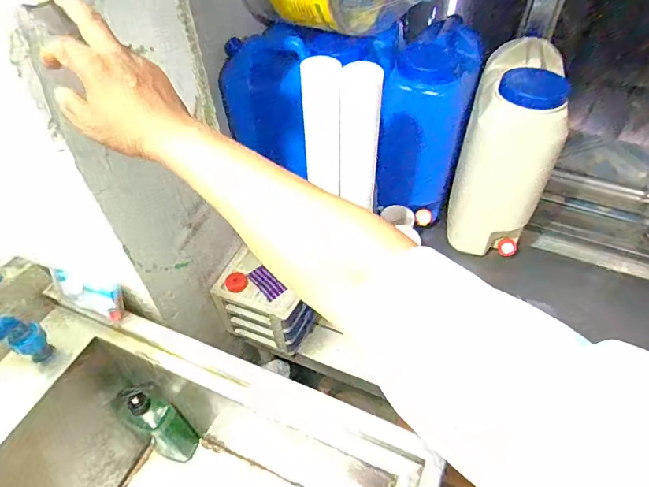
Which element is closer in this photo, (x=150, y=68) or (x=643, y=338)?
(x=150, y=68)

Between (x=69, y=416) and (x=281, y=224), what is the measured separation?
89.1 cm

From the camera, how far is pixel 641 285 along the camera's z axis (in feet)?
3.237

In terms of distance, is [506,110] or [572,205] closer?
[506,110]

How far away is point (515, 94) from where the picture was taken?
792mm

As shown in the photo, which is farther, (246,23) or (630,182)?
(630,182)

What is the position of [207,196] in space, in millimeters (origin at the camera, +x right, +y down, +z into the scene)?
(-99, -40, 378)

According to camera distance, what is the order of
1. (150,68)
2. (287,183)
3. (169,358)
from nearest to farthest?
(287,183) < (150,68) < (169,358)

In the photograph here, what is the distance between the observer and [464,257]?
104.9 cm

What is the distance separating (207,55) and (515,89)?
2.095ft

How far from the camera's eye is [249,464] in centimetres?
91.5

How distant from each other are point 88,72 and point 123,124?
0.159ft

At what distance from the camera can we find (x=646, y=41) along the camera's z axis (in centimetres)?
122.5

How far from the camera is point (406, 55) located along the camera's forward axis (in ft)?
2.944

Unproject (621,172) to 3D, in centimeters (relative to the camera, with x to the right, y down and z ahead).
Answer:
(85.2, -20.3, 124.6)

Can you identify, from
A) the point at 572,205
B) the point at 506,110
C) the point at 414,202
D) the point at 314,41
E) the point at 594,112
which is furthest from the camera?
the point at 594,112

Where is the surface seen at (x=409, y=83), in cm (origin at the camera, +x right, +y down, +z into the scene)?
(16.8, -31.6, 87.8)

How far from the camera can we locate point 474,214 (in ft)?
3.265

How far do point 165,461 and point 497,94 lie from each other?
3.233 ft

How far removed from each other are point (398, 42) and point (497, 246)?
0.503 m

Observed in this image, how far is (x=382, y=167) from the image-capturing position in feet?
3.268

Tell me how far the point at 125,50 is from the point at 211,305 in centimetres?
56.9

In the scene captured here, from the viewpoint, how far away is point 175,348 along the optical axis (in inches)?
25.52
